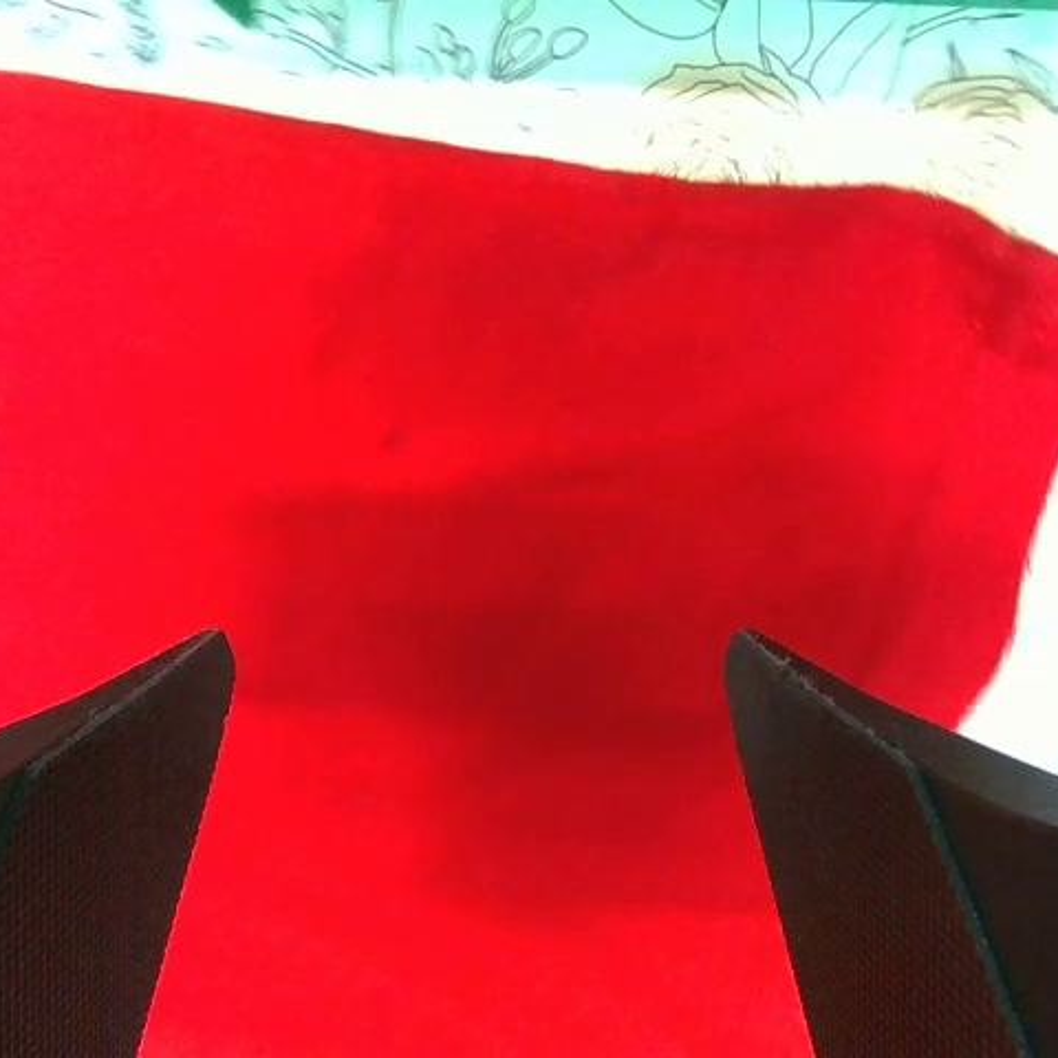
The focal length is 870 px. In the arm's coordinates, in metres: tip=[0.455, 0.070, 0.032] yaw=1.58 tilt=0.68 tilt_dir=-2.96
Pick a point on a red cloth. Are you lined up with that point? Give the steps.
Red cloth: at (479, 430)
Where the gripper would land if lowered vertically: (488, 622)
Offset right in the image: about -0.002 m
Offset up in the image: about 0.036 m
Image right, in the arm's axes = (cos(yaw), sin(yaw)) = (cos(1.58), sin(1.58)) = (-0.009, 1.000)
Image up, in the arm's axes = (-sin(yaw), cos(yaw)) = (-1.000, -0.009)
Move = offset right * image right + offset up * image up = -0.002 * (-0.009, 1.000) + 0.036 * (-1.000, -0.009) = (-0.036, -0.002) m
Target = tip + move = (0.455, 0.070) + (-0.036, -0.002) = (0.419, 0.068) m
Length of the move = sqrt((-0.036)^2 + (-0.002)^2) = 0.036 m
Lined up (within 0.02 m)? 0.036 >= 0.02, so no
